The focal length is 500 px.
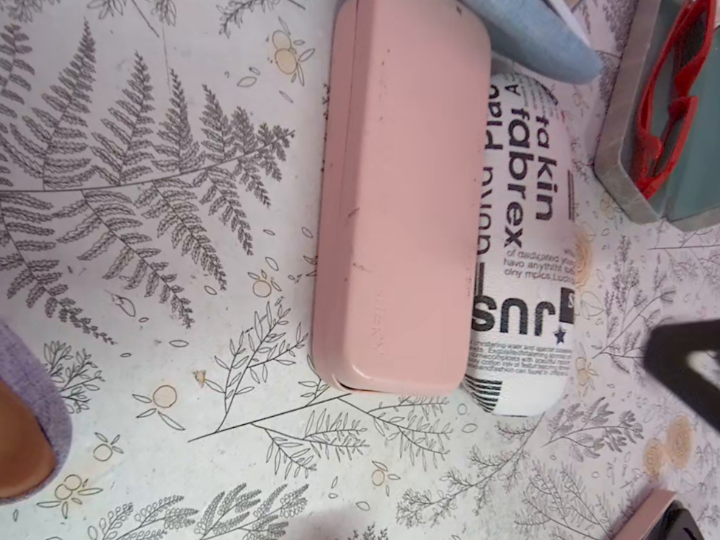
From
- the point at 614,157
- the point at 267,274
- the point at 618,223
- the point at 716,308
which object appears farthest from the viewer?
the point at 716,308

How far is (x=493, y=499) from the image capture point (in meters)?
0.268

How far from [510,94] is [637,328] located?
0.202 metres

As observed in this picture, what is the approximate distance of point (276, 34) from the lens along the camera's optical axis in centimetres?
22.0

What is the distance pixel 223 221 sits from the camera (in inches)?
7.67

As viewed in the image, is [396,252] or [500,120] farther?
[500,120]

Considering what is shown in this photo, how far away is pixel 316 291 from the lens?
0.211m

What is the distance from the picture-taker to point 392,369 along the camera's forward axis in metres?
0.198

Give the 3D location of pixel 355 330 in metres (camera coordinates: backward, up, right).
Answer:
(-0.191, -0.023, -0.003)

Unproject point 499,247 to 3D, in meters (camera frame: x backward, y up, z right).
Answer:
(-0.245, 0.008, 0.064)

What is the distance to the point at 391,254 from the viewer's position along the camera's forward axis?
0.204 metres

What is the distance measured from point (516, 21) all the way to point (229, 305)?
169mm

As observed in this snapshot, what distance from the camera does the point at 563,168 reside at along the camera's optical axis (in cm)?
26.5

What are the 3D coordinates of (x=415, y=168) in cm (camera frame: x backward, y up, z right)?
(-21.6, 3.8, 2.2)

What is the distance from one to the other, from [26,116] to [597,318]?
1.082 feet

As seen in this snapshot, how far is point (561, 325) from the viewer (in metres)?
0.252

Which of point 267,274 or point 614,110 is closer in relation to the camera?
point 267,274

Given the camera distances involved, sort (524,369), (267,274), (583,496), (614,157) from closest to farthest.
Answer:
(267,274) < (524,369) < (583,496) < (614,157)

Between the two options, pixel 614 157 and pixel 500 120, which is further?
pixel 614 157

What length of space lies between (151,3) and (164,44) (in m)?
0.014

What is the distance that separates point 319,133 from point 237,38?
4.8cm

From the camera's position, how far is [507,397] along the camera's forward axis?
0.793ft

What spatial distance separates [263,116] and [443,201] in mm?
83
